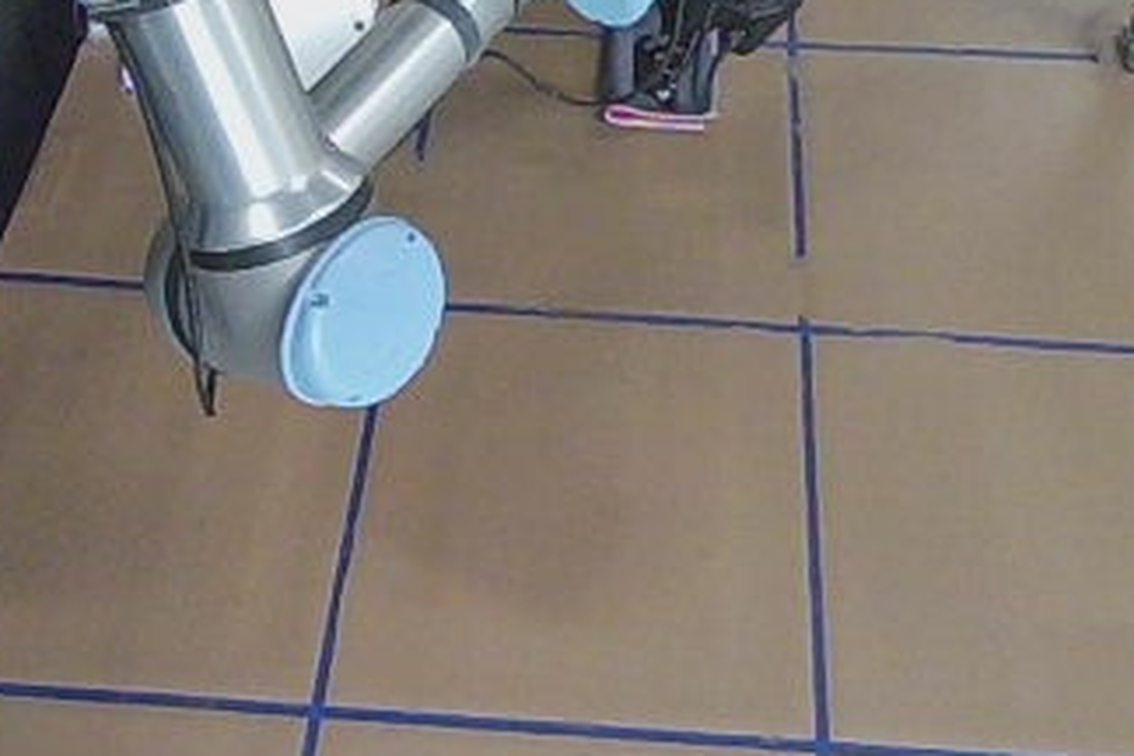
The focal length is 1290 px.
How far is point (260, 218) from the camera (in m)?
0.727
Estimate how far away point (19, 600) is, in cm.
107.4
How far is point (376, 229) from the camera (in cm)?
74.5
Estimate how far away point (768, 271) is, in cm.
127.5
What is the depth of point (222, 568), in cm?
109.1
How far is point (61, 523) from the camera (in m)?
1.118
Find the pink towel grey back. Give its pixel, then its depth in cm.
(673, 120), 139.4 cm
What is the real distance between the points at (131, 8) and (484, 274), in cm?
62.7
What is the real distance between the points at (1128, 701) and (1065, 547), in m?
0.136
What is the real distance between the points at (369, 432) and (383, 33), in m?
0.372
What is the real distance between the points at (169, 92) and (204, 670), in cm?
53.1
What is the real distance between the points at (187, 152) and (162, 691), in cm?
50.5
